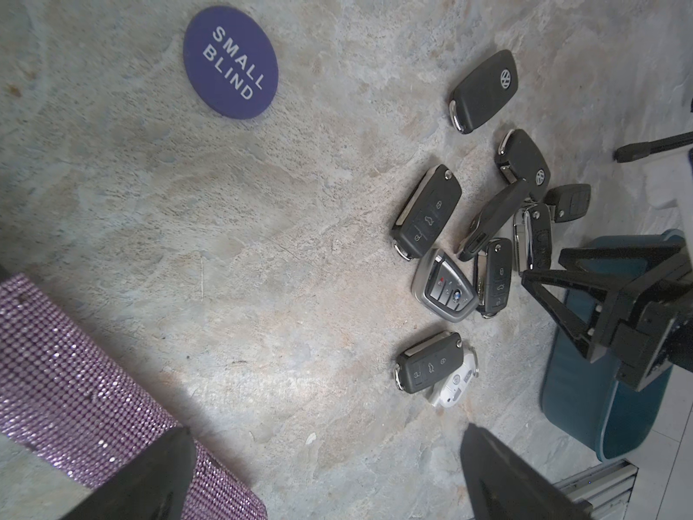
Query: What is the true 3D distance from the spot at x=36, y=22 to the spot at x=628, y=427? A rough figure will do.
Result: 63cm
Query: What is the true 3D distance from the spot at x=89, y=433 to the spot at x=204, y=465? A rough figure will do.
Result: 6cm
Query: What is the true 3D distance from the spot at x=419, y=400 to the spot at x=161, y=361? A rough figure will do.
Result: 21cm
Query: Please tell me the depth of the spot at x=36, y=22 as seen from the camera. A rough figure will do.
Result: 11cm
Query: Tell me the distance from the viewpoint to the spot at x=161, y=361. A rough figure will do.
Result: 15cm
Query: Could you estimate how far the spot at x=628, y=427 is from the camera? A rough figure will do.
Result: 39cm
